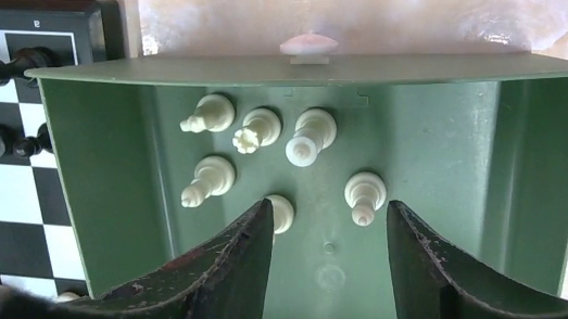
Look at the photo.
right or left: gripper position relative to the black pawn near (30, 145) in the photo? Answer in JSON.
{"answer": "right"}
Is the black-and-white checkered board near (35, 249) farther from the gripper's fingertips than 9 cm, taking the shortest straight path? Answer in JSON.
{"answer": true}
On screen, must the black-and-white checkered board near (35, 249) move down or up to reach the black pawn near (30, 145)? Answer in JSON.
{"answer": "up"}
